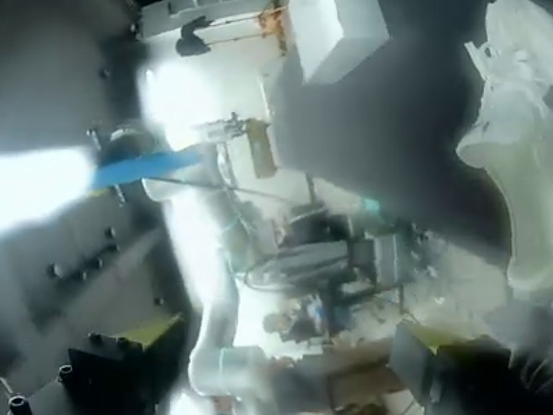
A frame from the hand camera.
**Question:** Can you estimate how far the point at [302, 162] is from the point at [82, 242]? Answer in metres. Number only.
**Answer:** 3.04

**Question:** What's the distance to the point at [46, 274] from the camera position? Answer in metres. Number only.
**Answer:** 2.31

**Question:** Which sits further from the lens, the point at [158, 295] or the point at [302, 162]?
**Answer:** point at [158, 295]

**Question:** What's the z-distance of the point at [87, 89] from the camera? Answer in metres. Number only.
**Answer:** 3.27

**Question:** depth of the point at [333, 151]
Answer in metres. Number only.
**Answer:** 1.06

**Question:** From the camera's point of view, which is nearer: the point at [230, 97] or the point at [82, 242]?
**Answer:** point at [82, 242]

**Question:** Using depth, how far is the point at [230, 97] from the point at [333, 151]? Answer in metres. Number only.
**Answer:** 3.93

